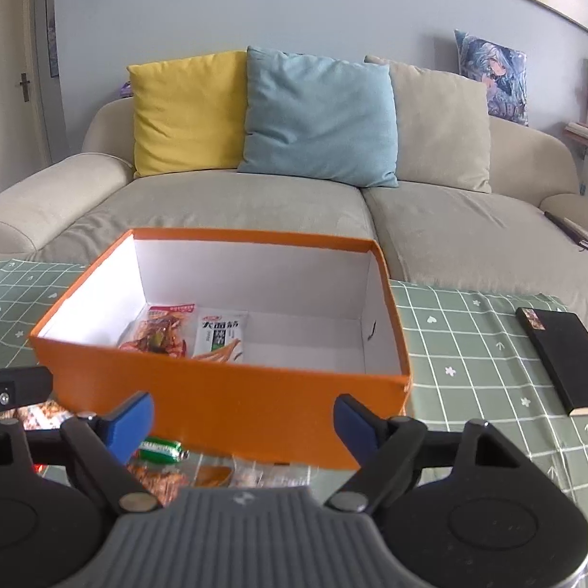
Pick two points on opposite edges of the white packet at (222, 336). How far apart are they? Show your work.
True span ~ 5.4 cm
Edges: (197, 334), (243, 338)
Apparent span = sqrt((243 - 197)**2 + (338 - 334)**2) = 46 px
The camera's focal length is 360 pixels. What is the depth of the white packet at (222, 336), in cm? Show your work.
Distance = focal length * true span / apparent span = 360 * 5.4 / 46 = 42.3 cm
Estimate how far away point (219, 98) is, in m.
0.92
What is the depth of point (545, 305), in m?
0.45
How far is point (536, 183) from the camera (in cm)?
91.0
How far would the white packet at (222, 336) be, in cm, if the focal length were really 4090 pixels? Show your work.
Distance = focal length * true span / apparent span = 4090 * 5.4 / 46 = 480.1 cm
